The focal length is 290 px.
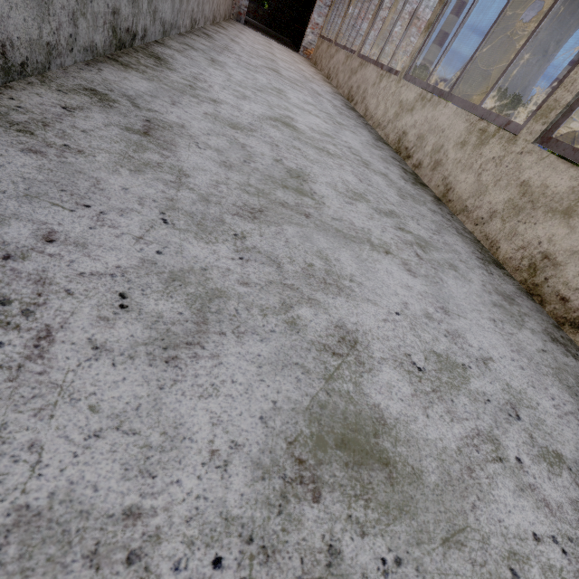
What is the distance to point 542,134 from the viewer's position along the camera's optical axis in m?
2.43

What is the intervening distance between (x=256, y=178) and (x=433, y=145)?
301 centimetres

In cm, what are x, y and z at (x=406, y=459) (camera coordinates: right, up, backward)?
(33, -48, -81)

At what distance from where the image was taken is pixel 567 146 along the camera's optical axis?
2.24 m

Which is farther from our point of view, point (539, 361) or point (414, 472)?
point (539, 361)

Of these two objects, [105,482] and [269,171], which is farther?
[269,171]

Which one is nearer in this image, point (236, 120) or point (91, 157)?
point (91, 157)

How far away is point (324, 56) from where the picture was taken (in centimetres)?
1009

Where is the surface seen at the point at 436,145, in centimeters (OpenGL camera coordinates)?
(183, 180, -360)

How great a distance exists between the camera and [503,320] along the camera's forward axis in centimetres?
170

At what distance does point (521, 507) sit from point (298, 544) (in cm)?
72

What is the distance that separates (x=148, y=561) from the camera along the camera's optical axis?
49cm

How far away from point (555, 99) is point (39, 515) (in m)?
3.75

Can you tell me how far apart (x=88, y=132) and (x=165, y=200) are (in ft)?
1.87

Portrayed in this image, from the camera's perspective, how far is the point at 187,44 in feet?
12.7

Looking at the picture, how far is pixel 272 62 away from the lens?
628 centimetres

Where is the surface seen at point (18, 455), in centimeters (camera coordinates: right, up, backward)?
(-48, -30, -51)

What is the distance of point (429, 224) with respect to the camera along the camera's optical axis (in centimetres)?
246

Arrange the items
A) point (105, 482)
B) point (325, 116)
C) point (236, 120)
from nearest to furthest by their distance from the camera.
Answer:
1. point (105, 482)
2. point (236, 120)
3. point (325, 116)

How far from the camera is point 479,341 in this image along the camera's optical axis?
1.43 metres

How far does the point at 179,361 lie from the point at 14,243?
22.6 inches

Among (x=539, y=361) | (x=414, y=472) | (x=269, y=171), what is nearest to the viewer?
(x=414, y=472)

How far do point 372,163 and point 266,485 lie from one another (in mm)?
3342
